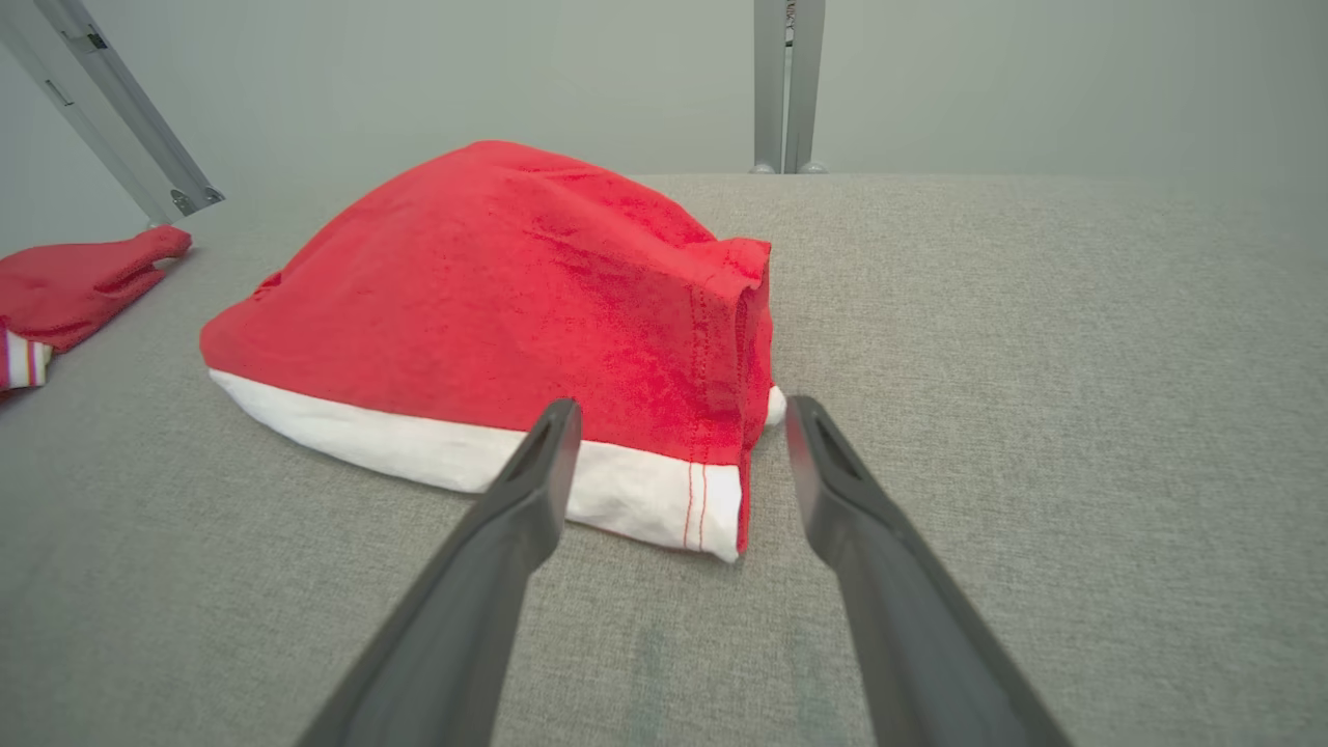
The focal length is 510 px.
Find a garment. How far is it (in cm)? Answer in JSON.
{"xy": [514, 286], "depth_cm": 21.2}
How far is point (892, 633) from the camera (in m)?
0.066
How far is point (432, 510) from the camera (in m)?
0.213
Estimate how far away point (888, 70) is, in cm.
58.1
